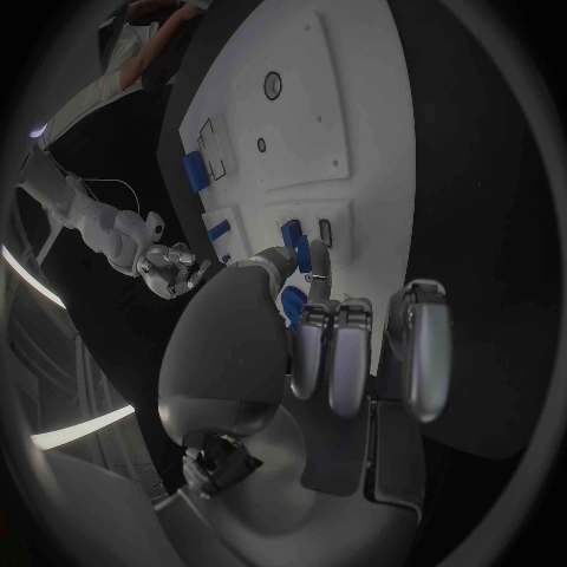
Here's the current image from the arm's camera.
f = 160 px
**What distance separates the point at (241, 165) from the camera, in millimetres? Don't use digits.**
one hundred eighty-two millimetres

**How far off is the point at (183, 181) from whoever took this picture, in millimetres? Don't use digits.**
three hundred thirty-seven millimetres

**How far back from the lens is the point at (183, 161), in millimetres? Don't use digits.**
two hundred ten millimetres

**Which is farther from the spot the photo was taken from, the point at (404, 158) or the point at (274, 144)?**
the point at (274, 144)

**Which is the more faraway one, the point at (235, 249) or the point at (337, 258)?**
the point at (235, 249)

